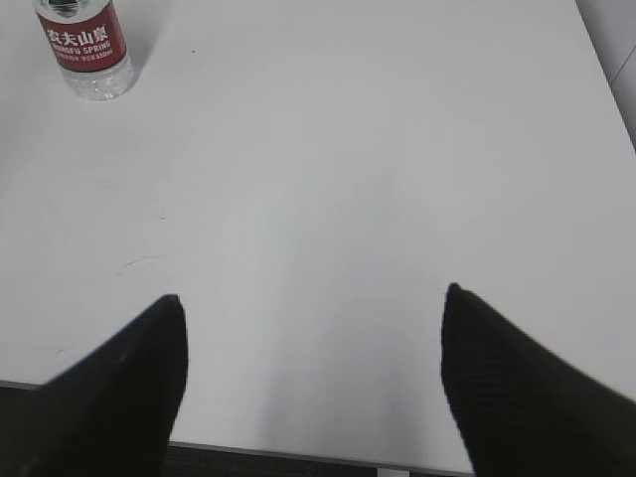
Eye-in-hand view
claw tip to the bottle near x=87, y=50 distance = 38.5cm.
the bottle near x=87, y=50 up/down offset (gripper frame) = 3.3cm up.
